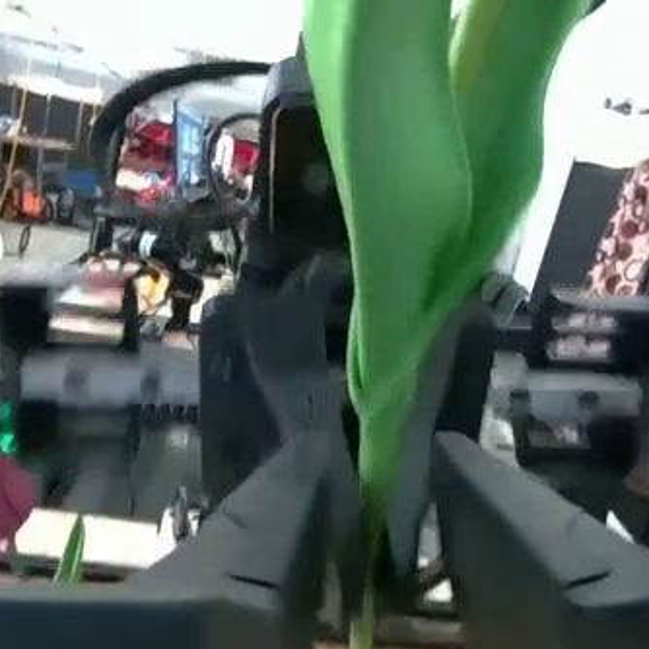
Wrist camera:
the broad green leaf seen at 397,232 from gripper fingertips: 4 cm.
